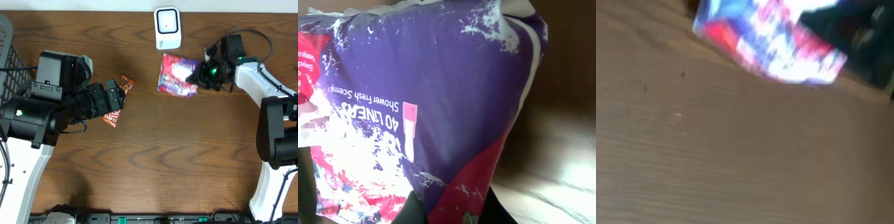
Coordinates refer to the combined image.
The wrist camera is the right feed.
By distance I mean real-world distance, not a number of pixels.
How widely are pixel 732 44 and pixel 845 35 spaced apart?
0.09m

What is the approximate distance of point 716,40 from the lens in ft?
1.28

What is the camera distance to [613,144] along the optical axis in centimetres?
35.8

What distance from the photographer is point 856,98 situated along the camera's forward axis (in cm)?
52.7

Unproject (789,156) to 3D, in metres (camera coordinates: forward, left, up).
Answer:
(0.468, -0.043, -0.045)

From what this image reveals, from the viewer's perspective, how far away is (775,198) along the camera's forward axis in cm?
45.6

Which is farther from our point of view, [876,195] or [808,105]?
[876,195]

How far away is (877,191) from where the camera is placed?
0.54 m

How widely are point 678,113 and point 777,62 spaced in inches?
3.69

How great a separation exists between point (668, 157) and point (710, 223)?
2.95 inches

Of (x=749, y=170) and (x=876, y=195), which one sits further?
(x=876, y=195)

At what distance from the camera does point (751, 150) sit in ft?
1.45

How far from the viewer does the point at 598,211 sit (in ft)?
1.14

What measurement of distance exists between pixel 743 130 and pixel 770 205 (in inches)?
3.14

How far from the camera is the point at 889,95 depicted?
1.828 feet

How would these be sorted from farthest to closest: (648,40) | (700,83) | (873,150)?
(873,150)
(700,83)
(648,40)

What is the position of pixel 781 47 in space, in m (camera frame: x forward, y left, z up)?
(0.383, -0.027, 0.052)

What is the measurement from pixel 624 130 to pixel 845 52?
191mm

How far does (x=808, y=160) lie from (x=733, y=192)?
0.314 ft

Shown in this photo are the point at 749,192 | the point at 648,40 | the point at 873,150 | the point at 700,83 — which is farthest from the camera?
the point at 873,150

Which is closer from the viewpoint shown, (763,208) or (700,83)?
(700,83)

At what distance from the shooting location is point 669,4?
394 millimetres

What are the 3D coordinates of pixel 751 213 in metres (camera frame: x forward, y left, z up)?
(0.438, -0.006, -0.098)
